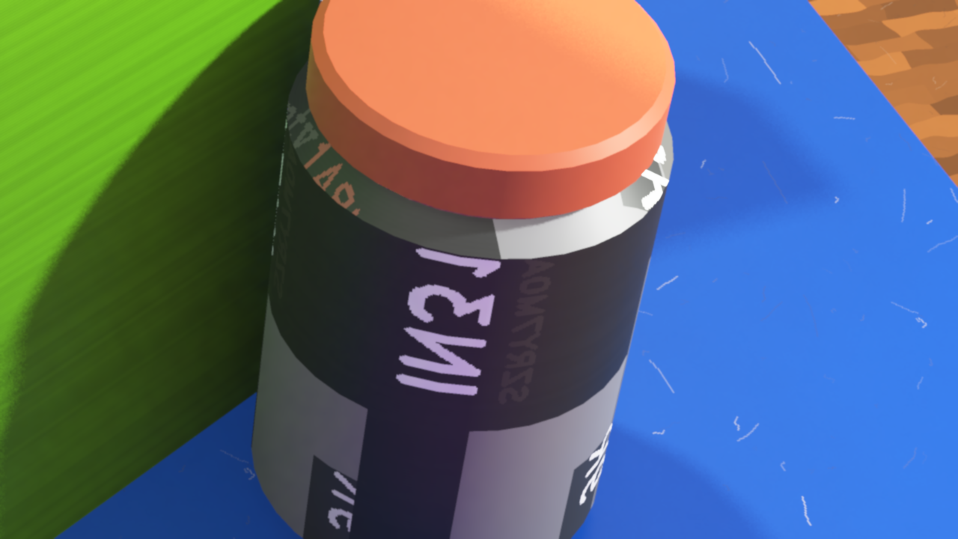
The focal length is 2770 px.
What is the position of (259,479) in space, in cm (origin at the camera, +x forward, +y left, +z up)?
(56.2, 4.5, -4.3)

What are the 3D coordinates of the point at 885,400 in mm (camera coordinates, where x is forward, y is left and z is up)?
(613, -90, -29)

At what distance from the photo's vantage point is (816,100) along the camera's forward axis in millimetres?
690

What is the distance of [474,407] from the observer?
1.688ft

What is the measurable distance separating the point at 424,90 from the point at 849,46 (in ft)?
4.252

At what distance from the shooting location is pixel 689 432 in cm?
59.8

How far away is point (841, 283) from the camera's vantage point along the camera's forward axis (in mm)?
640

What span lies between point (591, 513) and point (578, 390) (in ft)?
0.196

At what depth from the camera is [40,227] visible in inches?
19.26

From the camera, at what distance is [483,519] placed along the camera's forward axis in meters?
0.537

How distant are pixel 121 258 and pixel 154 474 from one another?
68 mm

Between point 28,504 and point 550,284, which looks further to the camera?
point 28,504

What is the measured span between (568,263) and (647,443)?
108 mm

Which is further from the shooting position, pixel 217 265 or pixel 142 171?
pixel 217 265

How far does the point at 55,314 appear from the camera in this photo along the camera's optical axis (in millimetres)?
508

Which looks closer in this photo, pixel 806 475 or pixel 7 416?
pixel 7 416

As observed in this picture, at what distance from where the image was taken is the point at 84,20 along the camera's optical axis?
46.7cm
